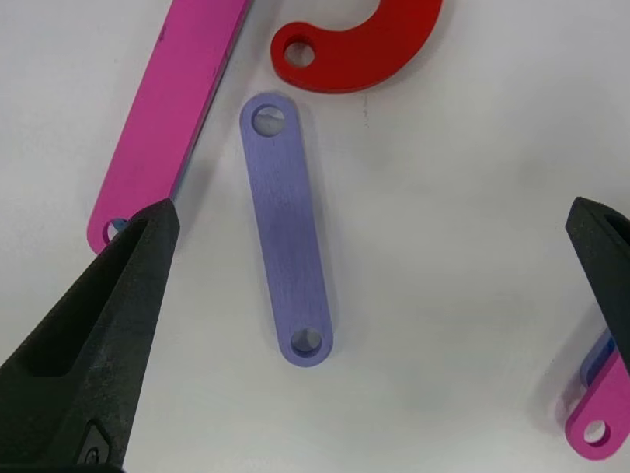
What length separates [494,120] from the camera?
16.5cm

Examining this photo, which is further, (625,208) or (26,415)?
(625,208)

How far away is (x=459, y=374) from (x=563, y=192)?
7.2 centimetres

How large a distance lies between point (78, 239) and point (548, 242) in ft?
0.513

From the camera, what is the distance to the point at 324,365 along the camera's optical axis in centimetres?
17.0

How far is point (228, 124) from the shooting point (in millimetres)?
162

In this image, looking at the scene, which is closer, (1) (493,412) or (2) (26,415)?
(2) (26,415)

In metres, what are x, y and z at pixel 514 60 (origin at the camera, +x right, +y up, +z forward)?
(0.067, 0.059, 0.163)

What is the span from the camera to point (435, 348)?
0.559ft

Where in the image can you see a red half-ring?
(374, 38)

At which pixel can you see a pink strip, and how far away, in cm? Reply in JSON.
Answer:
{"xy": [178, 92], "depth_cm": 15.0}

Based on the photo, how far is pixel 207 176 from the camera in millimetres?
164

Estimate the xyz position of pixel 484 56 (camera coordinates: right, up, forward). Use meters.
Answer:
(0.056, 0.059, 0.163)

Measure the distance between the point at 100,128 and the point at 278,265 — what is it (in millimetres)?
71

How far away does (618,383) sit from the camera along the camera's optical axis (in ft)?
0.531

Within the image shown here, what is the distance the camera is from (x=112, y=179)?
0.153 meters

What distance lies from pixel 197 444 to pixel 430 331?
8.8 cm

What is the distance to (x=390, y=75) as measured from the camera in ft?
0.515

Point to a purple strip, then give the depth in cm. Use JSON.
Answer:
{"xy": [287, 229], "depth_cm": 16.1}
